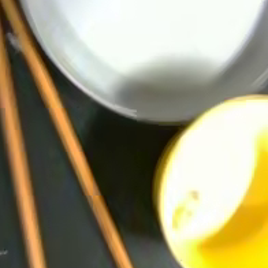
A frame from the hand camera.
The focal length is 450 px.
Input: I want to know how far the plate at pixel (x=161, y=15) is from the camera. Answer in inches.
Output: 11.8 in
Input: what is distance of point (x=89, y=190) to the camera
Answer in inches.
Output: 11.5 in
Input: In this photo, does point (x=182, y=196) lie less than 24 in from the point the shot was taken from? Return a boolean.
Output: true
